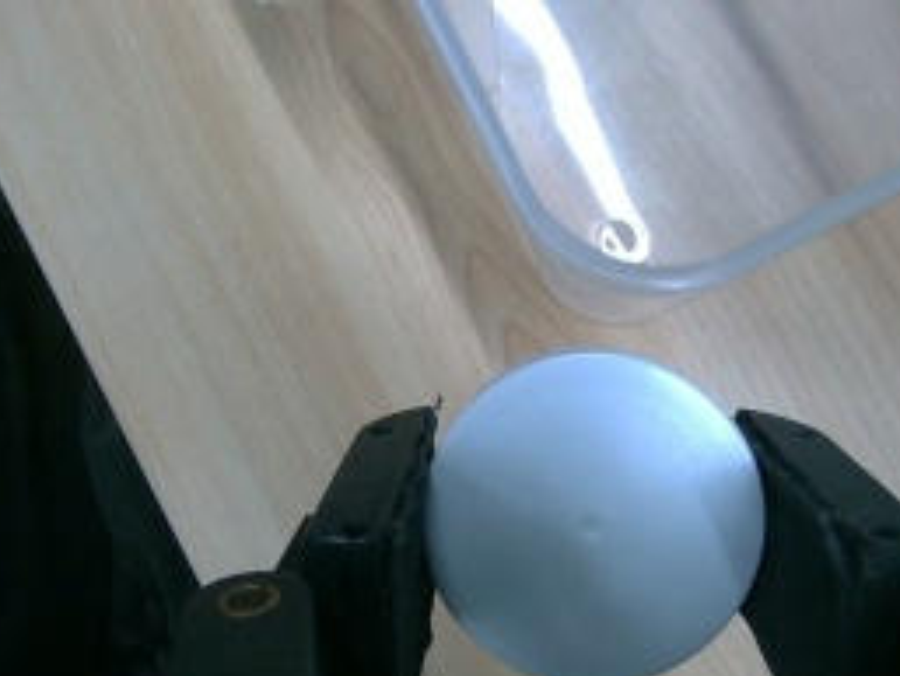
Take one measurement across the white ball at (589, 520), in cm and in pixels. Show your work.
Physical span ≈ 3.8 cm
Edge pixels: (428, 520), (765, 520)
Span in the image = 765 - 428 = 337 px
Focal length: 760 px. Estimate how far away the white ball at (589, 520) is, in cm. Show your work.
Depth = focal length * physical span / span in the image = 760 * 3.8 / 337 = 8.6 cm
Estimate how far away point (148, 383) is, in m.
0.26
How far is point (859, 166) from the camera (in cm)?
24.9
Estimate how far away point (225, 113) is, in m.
0.26
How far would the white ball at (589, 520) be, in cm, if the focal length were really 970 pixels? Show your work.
Depth = focal length * physical span / span in the image = 970 * 3.8 / 337 = 10.9 cm
